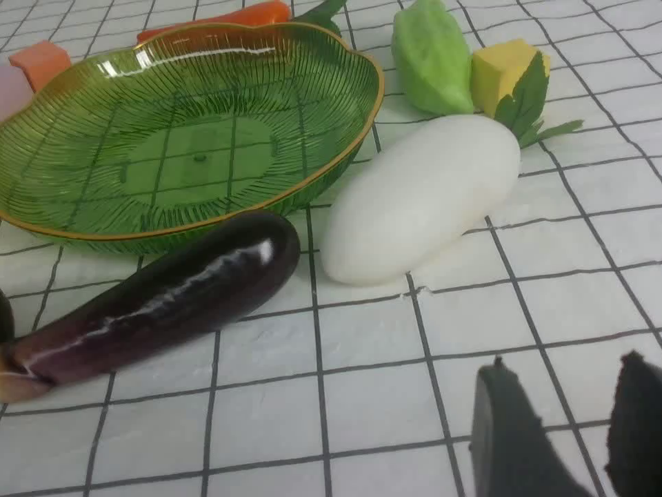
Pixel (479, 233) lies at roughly 32.9 cm from the camera.
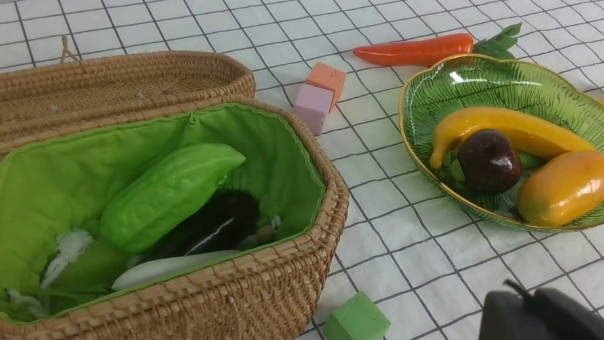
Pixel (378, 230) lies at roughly 55.9 cm from the camera.
